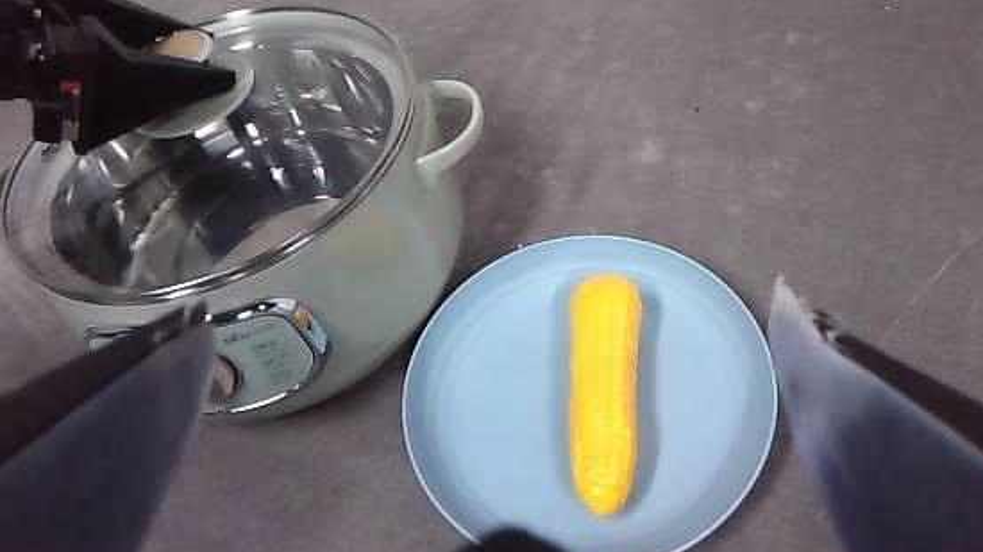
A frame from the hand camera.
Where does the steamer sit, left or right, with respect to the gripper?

Left

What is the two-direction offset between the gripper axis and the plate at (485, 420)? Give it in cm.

0.7 cm left and 22.1 cm down

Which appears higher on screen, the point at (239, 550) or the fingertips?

The fingertips

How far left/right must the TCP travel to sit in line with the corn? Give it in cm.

5.5 cm right

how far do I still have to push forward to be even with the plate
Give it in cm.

Approx. 25.1 cm

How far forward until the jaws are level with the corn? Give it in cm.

Approx. 22.5 cm

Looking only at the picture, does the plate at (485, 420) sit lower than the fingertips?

Yes

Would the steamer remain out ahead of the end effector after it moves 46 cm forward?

No

